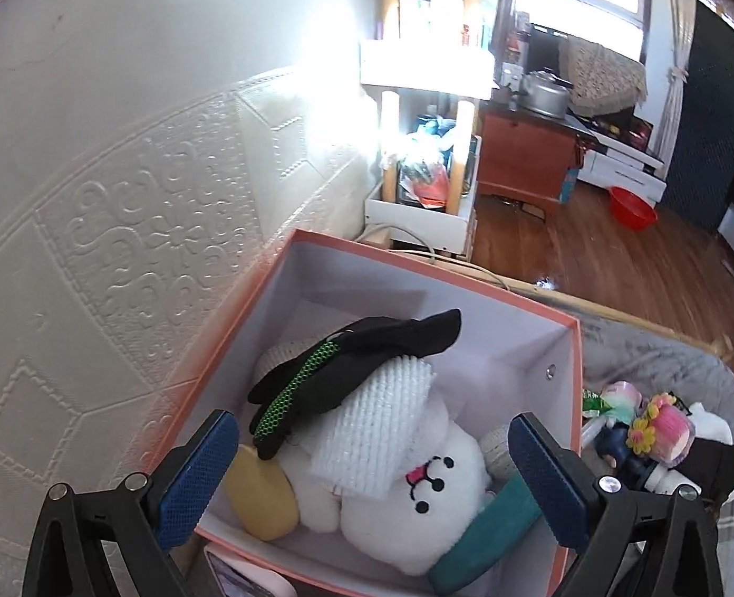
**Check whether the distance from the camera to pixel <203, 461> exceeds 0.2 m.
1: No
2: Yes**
1

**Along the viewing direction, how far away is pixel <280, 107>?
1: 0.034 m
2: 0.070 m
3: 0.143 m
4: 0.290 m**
4

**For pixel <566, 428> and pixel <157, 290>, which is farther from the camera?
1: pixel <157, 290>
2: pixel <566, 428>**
2

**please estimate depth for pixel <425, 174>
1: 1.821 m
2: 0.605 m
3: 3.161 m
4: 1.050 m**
2

